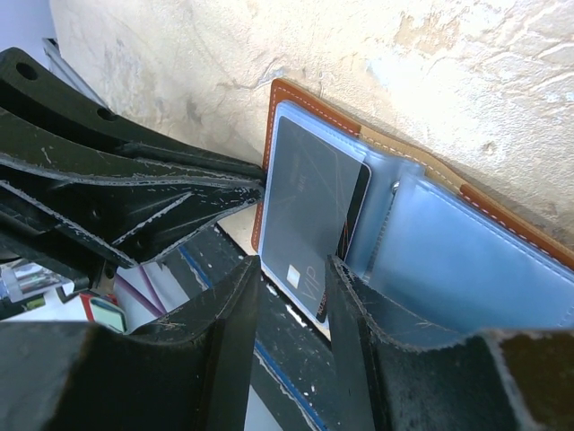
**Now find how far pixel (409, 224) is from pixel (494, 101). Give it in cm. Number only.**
4.5

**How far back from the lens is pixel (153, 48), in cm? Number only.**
25.7

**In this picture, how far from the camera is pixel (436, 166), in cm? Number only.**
11.6

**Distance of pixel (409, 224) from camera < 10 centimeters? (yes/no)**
No

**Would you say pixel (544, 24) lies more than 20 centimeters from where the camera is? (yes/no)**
No

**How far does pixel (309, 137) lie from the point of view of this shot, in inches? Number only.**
5.7

